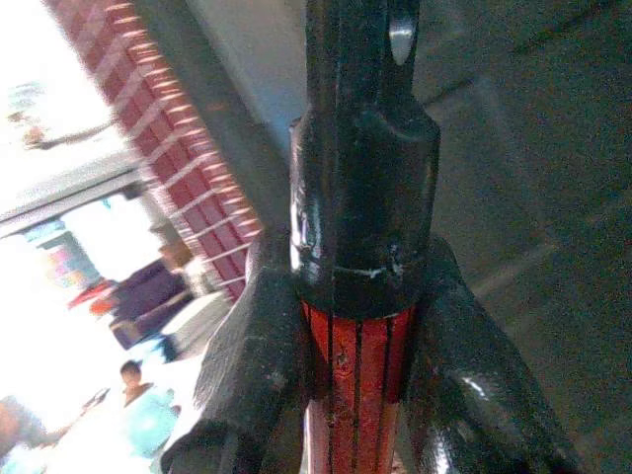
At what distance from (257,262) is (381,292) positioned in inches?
1.05

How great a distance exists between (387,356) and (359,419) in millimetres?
19

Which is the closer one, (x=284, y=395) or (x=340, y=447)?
(x=284, y=395)

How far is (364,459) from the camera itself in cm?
8.9

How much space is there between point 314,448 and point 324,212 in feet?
0.196

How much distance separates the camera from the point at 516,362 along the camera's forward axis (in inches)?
2.36

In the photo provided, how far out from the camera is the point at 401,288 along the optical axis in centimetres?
6.4

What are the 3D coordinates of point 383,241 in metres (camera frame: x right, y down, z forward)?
(0.010, 0.001, 0.060)

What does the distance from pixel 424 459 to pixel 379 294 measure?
2.8 cm

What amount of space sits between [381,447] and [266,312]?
0.152 feet

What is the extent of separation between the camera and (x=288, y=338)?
62 mm

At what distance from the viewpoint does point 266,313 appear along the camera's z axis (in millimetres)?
64

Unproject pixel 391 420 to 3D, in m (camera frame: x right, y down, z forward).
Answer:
(0.014, 0.038, 0.081)

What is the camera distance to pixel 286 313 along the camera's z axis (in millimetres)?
65

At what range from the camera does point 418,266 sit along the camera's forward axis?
65 millimetres

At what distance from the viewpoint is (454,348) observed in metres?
0.060

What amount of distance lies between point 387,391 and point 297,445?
20mm

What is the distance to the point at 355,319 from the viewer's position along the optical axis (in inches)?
2.57

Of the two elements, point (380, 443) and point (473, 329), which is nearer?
point (473, 329)

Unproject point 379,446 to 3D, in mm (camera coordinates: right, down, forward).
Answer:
(13, 46, 86)

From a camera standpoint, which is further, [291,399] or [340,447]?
[340,447]
